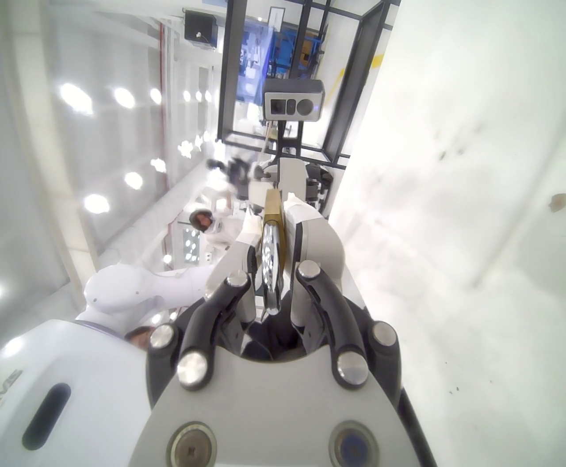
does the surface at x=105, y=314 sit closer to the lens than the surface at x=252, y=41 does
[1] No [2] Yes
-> [2]
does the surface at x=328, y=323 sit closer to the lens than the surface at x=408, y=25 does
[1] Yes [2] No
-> [1]
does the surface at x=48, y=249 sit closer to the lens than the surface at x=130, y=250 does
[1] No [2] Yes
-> [2]
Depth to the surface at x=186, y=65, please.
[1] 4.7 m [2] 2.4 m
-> [1]
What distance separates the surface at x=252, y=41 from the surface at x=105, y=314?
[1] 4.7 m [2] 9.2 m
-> [1]
